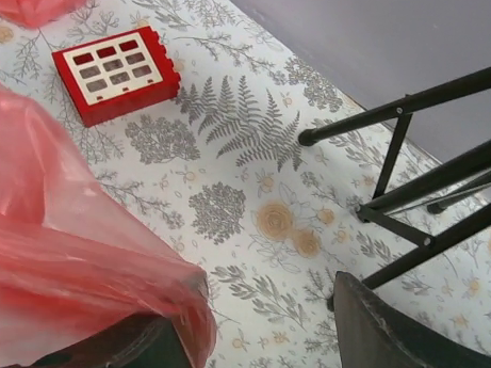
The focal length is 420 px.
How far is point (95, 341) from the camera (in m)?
0.085
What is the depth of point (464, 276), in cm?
49.0
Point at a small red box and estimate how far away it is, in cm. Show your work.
Pixel: (114, 76)
Opposite edges: (68, 90), (166, 56)
Apparent size = √((166 − 68)² + (90 − 56)²) = 104 px
True size ≈ 9.6 cm
Distance = focal length × true size ÷ apparent size = 420 × 9.6 ÷ 104 = 38.8 cm
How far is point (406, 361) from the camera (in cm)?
7.3
